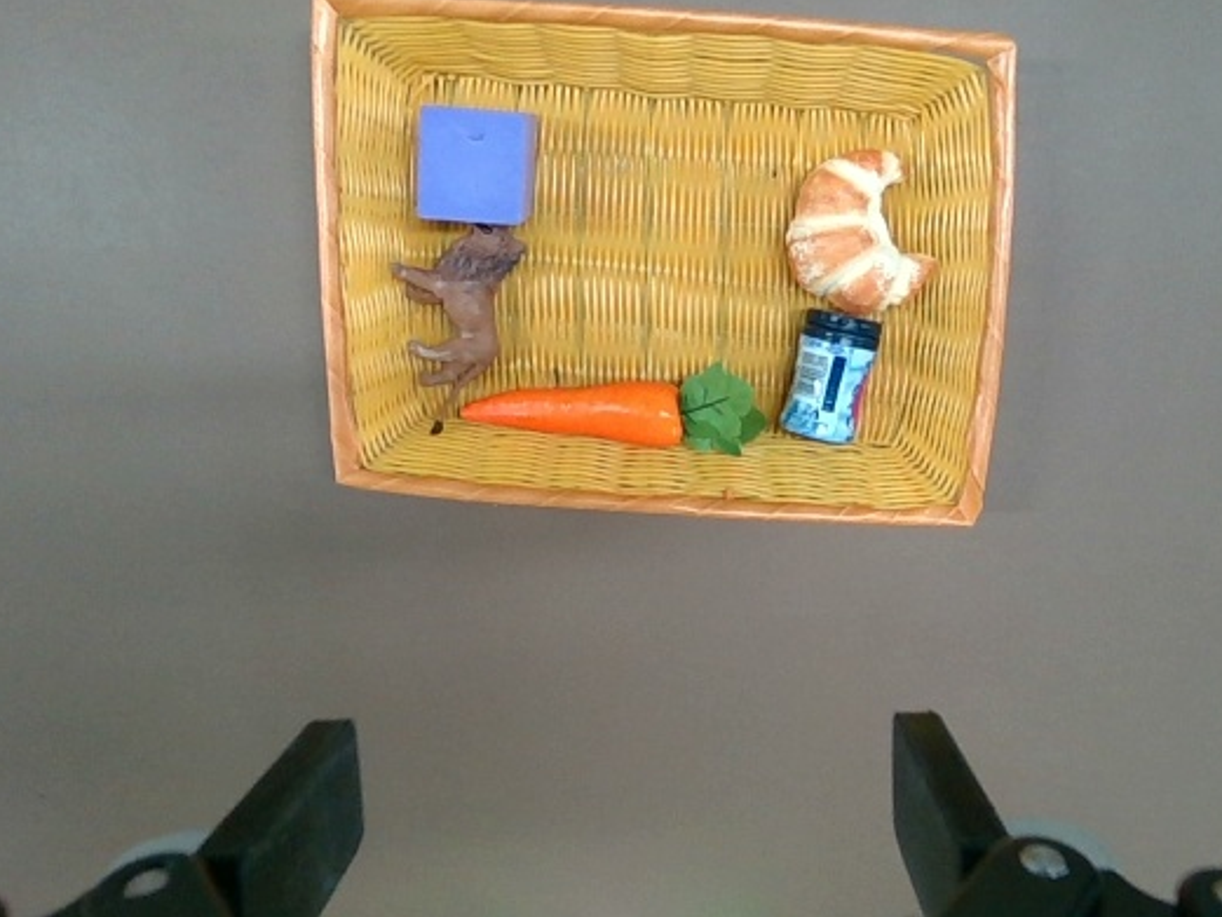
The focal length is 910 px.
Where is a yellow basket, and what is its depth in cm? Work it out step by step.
Location: (688, 123)
Opposite edges: (320, 240), (1004, 282)
Size in pixels = sqrt((1004 - 320)^2 + (282 - 240)^2) = 685 px
Actual size: about 39.0 cm
Distance = focal length * actual size / size in pixels = 910 * 39.0 / 685 = 51.8 cm
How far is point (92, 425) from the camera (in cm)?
58.6
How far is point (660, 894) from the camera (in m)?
0.649
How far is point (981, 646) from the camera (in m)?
0.620
